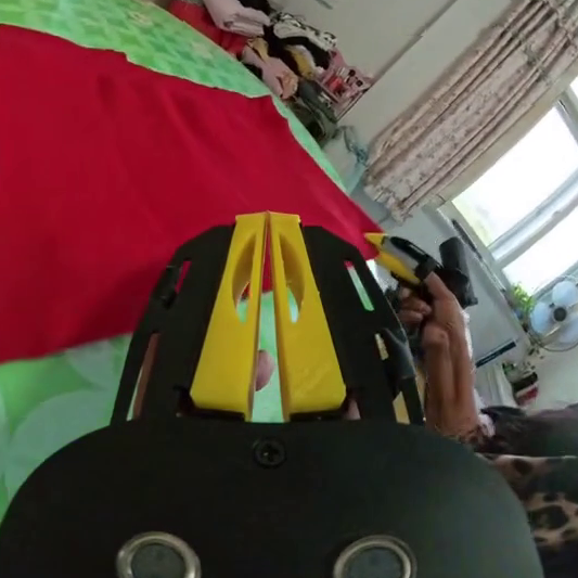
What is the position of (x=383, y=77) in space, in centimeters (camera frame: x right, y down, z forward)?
(84.7, -170.5, 207.3)

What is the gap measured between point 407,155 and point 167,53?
2.063 m

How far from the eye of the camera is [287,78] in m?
1.798

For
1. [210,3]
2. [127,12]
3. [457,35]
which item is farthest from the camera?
[457,35]

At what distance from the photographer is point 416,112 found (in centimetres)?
201.3

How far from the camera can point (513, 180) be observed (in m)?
2.587

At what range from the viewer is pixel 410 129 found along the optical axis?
208.9cm

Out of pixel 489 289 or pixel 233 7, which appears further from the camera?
pixel 489 289

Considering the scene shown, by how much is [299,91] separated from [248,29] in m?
0.689

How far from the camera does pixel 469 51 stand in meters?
1.723

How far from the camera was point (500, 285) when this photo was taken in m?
2.923

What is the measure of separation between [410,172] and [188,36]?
6.733 ft

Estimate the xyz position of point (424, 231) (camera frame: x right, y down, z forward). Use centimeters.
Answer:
(130.0, -49.7, 273.2)

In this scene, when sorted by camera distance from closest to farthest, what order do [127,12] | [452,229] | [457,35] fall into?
[127,12] → [457,35] → [452,229]

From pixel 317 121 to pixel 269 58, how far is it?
590 millimetres

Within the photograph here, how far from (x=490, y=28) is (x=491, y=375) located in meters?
3.546

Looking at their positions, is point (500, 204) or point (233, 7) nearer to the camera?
point (233, 7)

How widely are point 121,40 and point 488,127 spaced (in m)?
2.570

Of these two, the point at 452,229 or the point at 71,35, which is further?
the point at 452,229

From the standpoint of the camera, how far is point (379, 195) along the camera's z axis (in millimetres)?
2384

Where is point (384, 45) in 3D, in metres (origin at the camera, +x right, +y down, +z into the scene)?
(0.897, -2.018, 1.990)

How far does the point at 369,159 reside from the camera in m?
2.324

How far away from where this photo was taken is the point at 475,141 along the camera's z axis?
6.579 ft
